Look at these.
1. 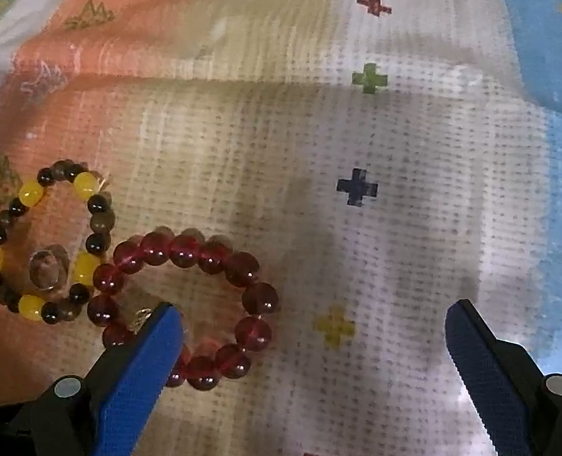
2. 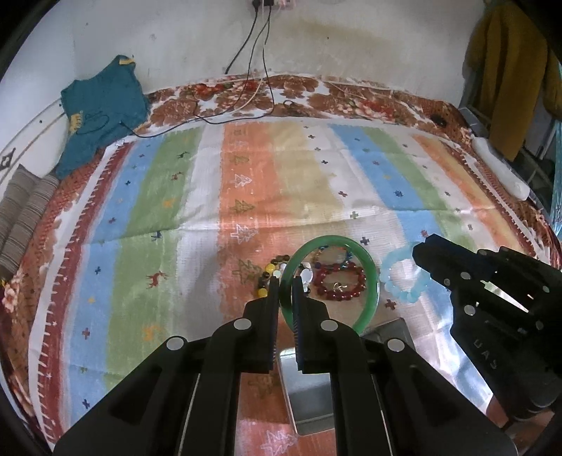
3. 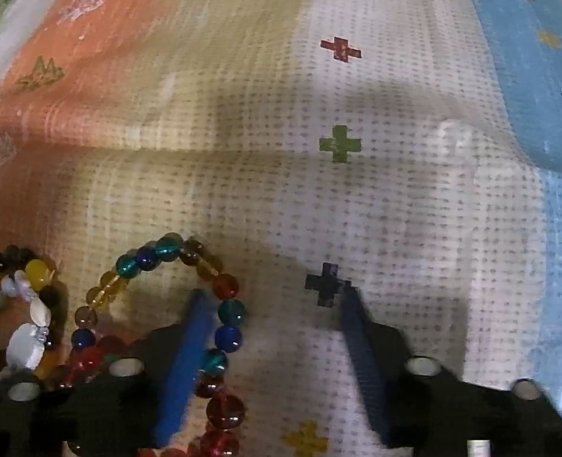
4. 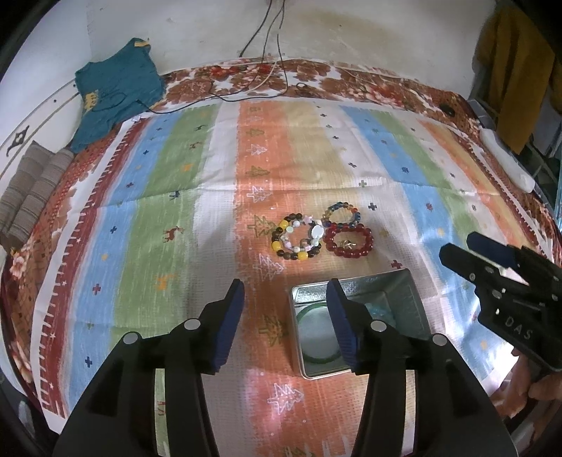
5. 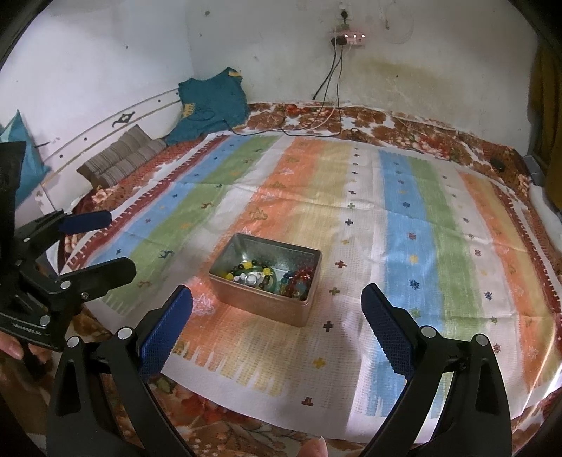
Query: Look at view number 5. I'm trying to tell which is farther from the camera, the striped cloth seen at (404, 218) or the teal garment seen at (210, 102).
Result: The teal garment
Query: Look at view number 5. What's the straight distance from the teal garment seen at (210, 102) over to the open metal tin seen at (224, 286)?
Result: 42.0 inches
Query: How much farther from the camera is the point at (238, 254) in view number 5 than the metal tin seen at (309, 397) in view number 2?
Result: 6.5 inches
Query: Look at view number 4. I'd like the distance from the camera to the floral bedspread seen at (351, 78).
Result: 28.2 inches
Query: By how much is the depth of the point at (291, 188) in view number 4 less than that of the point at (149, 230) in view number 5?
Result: 3.0 inches
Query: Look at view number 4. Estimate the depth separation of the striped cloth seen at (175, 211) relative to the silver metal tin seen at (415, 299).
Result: 4.6 inches
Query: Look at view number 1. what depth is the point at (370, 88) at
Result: 6.5 inches
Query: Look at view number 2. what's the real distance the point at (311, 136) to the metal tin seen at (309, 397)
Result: 22.2 inches
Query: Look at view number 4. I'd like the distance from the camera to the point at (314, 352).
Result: 8.5 inches
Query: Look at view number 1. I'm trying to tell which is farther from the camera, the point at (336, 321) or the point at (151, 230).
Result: The point at (151, 230)
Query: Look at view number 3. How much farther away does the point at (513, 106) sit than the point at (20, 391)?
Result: 3.1 inches
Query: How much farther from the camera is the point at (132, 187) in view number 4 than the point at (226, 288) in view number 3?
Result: 8.9 inches
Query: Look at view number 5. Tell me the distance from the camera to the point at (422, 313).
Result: 10.6 inches
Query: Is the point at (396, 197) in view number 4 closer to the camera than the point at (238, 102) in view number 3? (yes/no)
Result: No
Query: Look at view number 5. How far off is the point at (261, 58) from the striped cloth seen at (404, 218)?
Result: 43.8 inches
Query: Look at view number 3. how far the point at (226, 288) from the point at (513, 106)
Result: 6.2 inches
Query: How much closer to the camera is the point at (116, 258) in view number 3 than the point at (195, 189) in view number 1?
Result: 1.1 inches
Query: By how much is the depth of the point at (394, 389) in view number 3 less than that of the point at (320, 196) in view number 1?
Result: 3.2 inches
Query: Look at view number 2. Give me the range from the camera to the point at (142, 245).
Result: 11.8 inches
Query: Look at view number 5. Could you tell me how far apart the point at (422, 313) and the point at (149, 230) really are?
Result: 22.6 inches
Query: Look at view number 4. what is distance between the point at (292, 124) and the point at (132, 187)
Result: 15.8 inches
